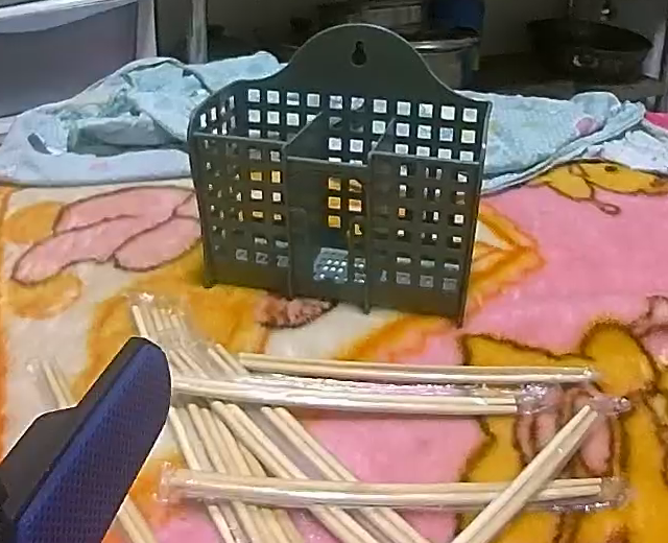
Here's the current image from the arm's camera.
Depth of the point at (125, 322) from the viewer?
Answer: 390 millimeters.
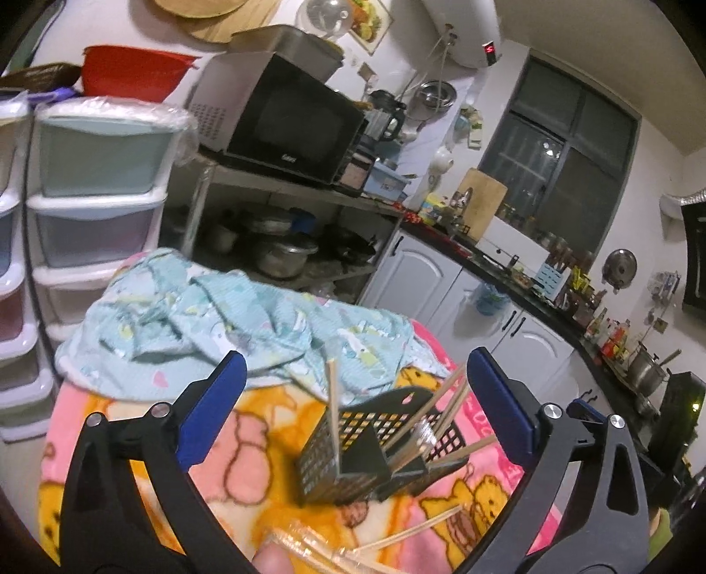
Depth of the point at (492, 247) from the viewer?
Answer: 1754 millimeters.
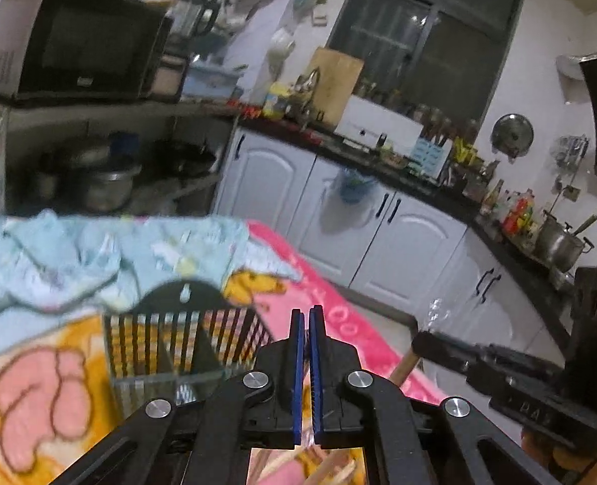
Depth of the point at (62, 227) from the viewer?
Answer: 426 millimeters.
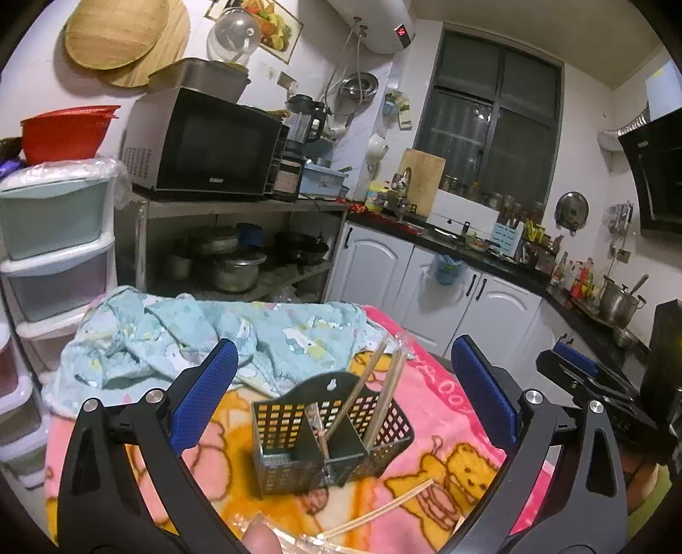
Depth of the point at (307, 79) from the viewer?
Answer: 1219 millimeters.
